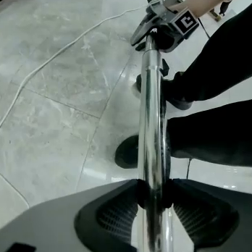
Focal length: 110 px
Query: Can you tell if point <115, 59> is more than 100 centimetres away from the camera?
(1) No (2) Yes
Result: (1) No
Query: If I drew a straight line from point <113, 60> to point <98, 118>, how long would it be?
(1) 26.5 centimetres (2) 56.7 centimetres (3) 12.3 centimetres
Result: (1) 26.5 centimetres
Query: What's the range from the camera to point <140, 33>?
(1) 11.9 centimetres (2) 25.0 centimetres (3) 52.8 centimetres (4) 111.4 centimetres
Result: (2) 25.0 centimetres
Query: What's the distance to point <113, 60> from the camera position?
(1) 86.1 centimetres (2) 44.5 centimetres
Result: (2) 44.5 centimetres
